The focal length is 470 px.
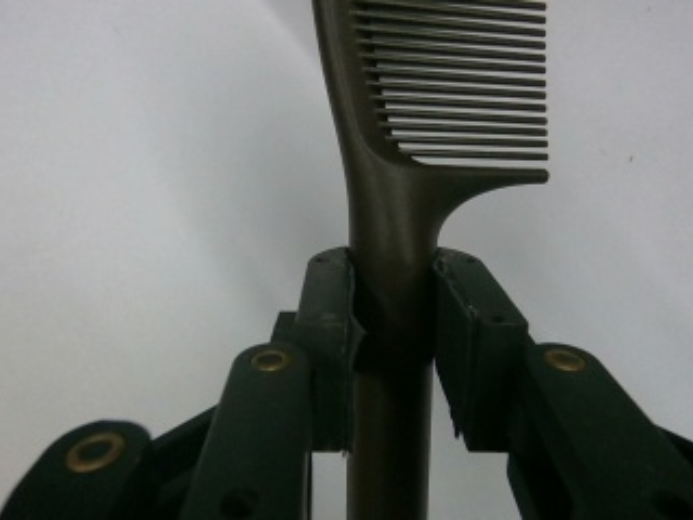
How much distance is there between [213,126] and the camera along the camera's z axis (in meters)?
0.190

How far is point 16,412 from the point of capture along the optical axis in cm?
16.5

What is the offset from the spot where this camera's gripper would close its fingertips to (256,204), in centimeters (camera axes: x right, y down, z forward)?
(-4.5, -2.8, 7.2)

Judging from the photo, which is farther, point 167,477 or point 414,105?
point 414,105

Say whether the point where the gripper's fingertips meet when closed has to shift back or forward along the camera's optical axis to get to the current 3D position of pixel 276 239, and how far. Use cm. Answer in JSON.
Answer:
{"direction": "forward", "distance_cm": 6.9}

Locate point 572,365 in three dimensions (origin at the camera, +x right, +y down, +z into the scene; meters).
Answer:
(0.033, 0.015, 0.069)

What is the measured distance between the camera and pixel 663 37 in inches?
8.18

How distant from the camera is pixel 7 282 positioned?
174 millimetres

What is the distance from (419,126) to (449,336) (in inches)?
1.52

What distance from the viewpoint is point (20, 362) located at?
0.168 metres

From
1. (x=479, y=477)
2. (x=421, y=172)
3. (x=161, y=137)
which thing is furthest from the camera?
(x=161, y=137)

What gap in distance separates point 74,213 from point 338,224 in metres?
0.101

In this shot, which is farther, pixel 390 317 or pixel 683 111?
pixel 683 111

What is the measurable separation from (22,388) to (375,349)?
144 mm

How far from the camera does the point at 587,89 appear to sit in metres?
0.201

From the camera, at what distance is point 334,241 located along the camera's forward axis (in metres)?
0.182

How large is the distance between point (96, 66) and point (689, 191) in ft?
0.824

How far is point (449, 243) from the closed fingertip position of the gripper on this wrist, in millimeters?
79

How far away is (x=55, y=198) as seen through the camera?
181mm

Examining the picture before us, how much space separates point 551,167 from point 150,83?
0.552 ft

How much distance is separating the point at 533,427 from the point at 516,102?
0.058 meters

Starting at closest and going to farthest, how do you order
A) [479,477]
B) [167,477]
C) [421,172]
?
[167,477], [421,172], [479,477]

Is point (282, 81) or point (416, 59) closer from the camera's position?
point (416, 59)

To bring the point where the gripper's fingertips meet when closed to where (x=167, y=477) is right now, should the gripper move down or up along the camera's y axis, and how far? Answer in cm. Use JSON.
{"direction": "down", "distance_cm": 2.3}

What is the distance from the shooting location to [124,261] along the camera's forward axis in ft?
0.582

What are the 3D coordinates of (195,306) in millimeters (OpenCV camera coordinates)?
(-56, 17, 175)

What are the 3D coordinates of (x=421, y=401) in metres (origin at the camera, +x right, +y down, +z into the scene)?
(0.015, 0.028, 0.093)
